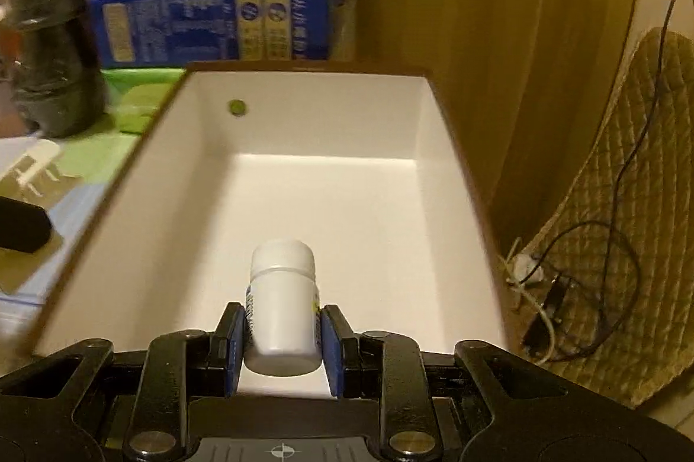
Tell me if the small white bottle at (281, 291) is wider than 36 mm.
nope
